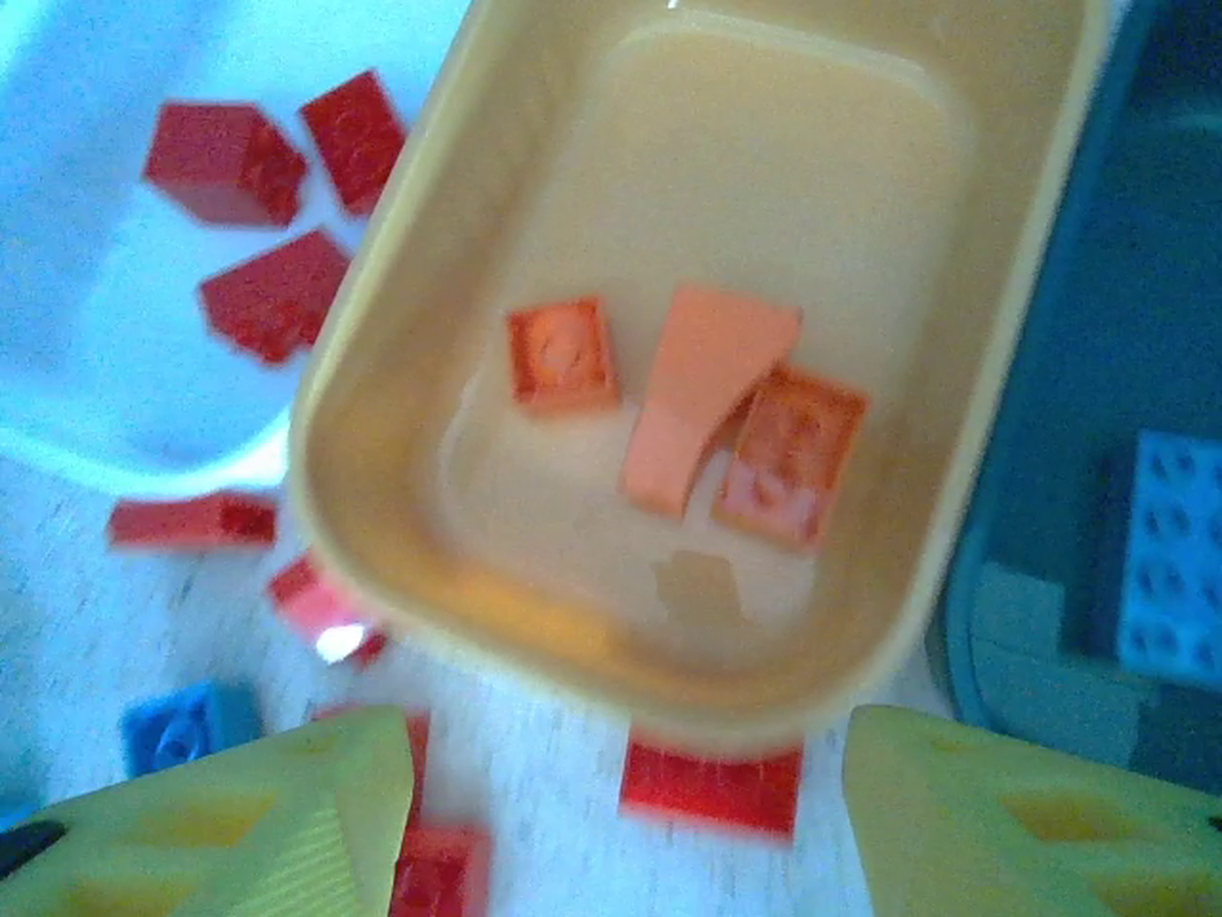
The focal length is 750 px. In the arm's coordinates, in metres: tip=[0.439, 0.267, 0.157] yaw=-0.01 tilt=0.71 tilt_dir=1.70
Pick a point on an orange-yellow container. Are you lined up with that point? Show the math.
Orange-yellow container: at (846, 161)
Where the gripper would land, going straight down: (667, 702)
Gap right in the picture ≈ 0.063 m
Gap up in the picture ≈ 0.174 m
Picture right, in the arm's axes = (cos(yaw), sin(yaw)) = (cos(-0.01), sin(-0.01)) = (1.000, -0.010)
Picture up, in the arm's axes = (-sin(yaw), cos(yaw)) = (0.010, 1.000)
Move = gap right * picture right + gap up * picture up = 0.063 * (1.000, -0.010) + 0.174 * (0.010, 1.000) = (0.065, 0.173) m
New position = tip + move = (0.439, 0.267) + (0.065, 0.173) = (0.504, 0.440) m
Distance to move = sqrt(0.065^2 + 0.173^2) = 0.185 m
Lined up (within 0.02 m)? 0.185 >= 0.02, so no
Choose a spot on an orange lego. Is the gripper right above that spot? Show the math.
Orange lego: at (804, 421)
Where the gripper would land, going straight down: (667, 702)
Gap right in the picture ≈ 0.040 m
Gap up in the picture ≈ 0.076 m
Picture right, in the arm's axes = (cos(yaw), sin(yaw)) = (cos(-0.01), sin(-0.01)) = (1.000, -0.010)
Picture up, in the arm's axes = (-sin(yaw), cos(yaw)) = (0.010, 1.000)
Move = gap right * picture right + gap up * picture up = 0.040 * (1.000, -0.010) + 0.076 * (0.010, 1.000) = (0.041, 0.076) m
New position = tip + move = (0.439, 0.267) + (0.041, 0.076) = (0.480, 0.343) m
Distance to move = sqrt(0.041^2 + 0.076^2) = 0.086 m
Lined up (within 0.02 m)? 0.086 >= 0.02, so no
